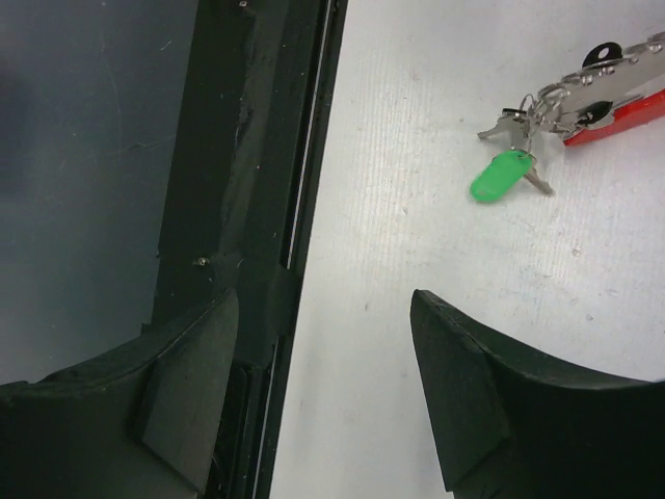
Question: Say which of the green key near [513, 163] and the glossy red handle near [640, 111] is closer to the gripper's fingertips.
Answer: green key

